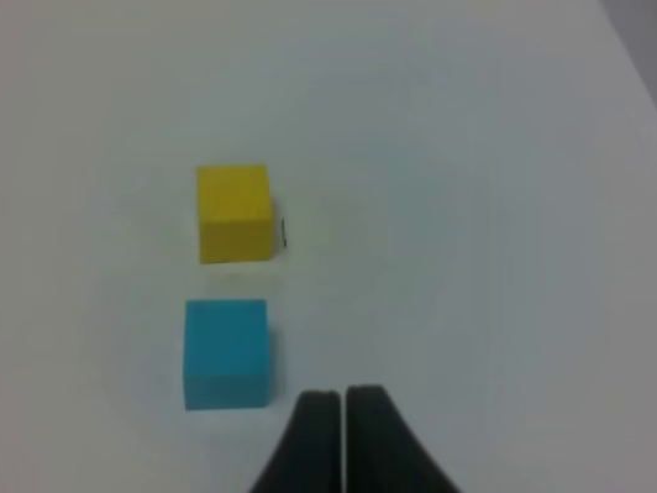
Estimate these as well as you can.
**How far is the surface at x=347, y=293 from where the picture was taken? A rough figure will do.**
408 mm

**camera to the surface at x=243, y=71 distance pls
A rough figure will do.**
512 mm

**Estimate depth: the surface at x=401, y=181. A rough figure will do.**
464 mm

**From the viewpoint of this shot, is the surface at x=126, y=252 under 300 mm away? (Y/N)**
N

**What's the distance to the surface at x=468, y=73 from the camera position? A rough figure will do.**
535 mm

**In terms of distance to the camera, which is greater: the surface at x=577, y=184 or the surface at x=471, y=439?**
the surface at x=577, y=184

